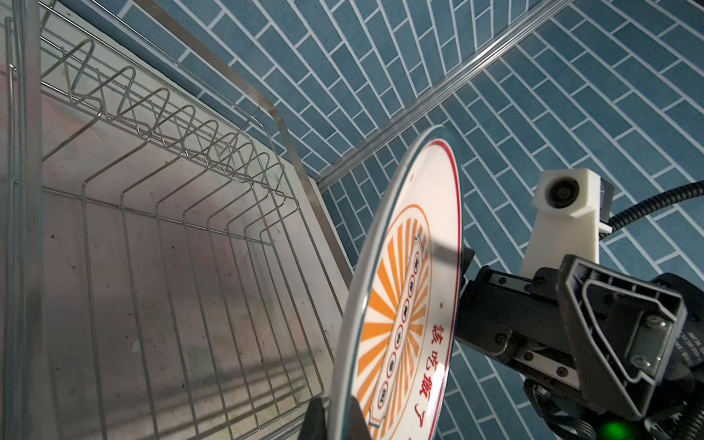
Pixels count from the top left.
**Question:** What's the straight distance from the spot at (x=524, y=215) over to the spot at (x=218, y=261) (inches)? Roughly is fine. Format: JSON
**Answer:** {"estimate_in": 25}

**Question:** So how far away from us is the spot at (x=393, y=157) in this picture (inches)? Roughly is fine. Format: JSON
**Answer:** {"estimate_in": 33}

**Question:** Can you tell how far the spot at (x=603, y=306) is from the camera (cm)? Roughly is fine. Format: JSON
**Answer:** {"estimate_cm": 15}

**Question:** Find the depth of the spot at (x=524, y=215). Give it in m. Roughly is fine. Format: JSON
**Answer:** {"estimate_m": 0.71}

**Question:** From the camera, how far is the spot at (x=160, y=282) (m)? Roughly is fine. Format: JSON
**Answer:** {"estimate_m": 0.28}

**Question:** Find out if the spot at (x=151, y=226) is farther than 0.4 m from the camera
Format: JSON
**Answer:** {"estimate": false}

